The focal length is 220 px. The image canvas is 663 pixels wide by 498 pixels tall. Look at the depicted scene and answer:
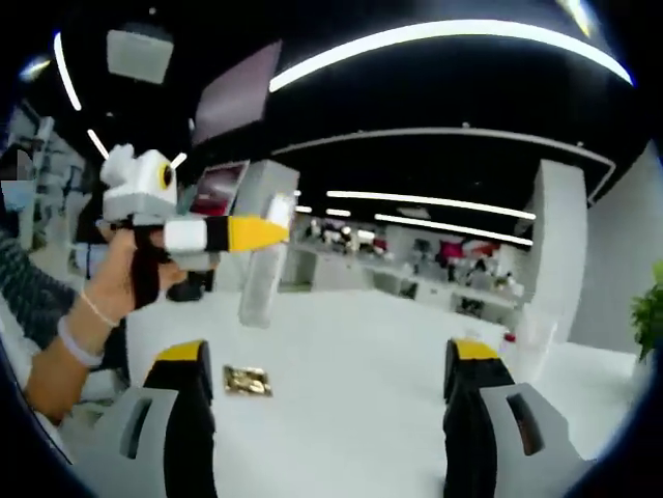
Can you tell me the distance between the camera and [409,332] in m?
0.583

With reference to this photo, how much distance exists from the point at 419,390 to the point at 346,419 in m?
0.151

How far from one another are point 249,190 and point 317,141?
1890 mm

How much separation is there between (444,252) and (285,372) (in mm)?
5022

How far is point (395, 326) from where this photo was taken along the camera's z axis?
627mm

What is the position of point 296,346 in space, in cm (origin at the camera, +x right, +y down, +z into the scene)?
(-6.4, 18.9, 39.5)

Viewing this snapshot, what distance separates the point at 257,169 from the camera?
4442 millimetres

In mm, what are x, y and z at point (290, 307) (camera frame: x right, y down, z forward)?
(-114, 172, 618)

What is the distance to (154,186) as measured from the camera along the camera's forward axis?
14.7cm

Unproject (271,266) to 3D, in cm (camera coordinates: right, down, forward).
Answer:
(-4.9, 1.5, 18.0)

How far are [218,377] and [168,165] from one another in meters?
0.266

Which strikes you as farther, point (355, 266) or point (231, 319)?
point (355, 266)

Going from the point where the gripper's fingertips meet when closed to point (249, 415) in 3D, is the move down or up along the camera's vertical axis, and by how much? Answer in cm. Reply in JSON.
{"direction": "down", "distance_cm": 13.4}

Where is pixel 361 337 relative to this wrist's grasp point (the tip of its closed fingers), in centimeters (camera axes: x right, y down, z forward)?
(6.4, 16.0, 37.1)

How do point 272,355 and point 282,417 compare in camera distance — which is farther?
point 272,355

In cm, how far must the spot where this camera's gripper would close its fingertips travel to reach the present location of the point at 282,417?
17.0

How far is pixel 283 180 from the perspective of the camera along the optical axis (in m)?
4.595

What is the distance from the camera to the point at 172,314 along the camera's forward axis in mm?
352

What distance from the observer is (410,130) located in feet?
8.271

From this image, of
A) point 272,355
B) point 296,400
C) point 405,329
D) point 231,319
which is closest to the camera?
point 296,400

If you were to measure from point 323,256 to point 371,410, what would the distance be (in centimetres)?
296.6

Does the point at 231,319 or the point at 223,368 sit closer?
the point at 223,368

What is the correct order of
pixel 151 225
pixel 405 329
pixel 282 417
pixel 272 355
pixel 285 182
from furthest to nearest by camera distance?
pixel 285 182
pixel 405 329
pixel 272 355
pixel 282 417
pixel 151 225

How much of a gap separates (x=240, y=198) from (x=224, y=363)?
487.5 centimetres

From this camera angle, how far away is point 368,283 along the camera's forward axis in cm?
295.9

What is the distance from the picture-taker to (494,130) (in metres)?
1.749

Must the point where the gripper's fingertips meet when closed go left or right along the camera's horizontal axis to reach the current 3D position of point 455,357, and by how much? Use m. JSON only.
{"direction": "right", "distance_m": 0.047}
